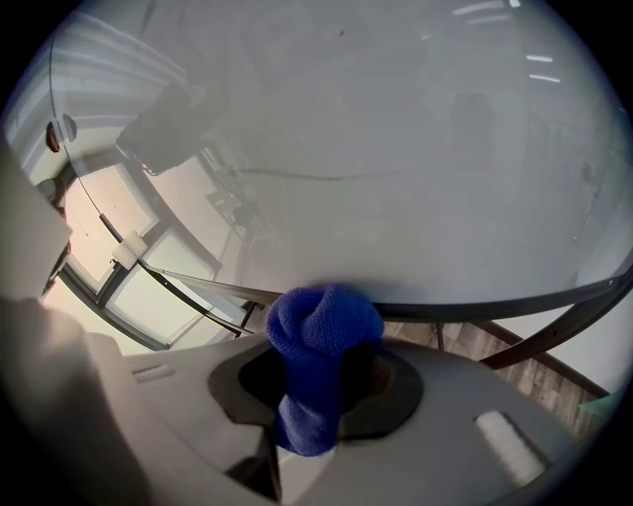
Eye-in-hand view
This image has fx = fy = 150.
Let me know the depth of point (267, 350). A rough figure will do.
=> Around 7 cm
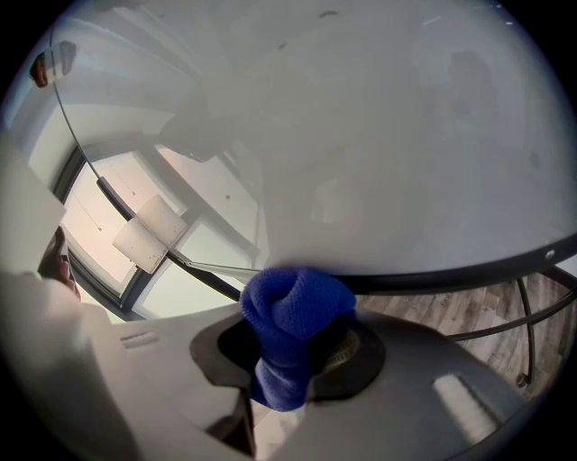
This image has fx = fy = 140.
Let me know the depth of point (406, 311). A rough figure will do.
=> Around 57 cm
